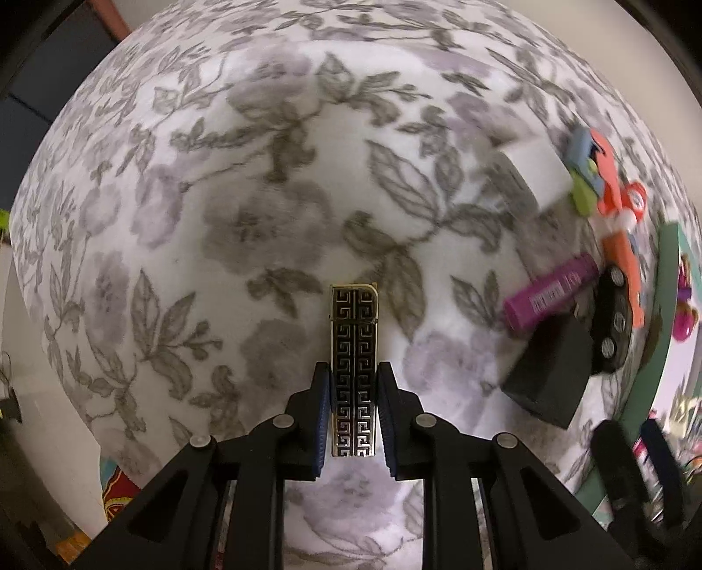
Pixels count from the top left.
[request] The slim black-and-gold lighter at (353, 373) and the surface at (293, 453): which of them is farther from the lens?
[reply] The slim black-and-gold lighter at (353, 373)
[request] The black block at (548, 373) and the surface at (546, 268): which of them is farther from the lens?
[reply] The surface at (546, 268)
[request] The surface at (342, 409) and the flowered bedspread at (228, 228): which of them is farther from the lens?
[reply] The flowered bedspread at (228, 228)
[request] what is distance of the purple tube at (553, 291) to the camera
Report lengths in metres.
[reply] ~0.121 metres
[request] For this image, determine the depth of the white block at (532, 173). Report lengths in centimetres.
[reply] ~11.1 centimetres
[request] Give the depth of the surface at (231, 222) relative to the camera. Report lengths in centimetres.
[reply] ~13.6 centimetres
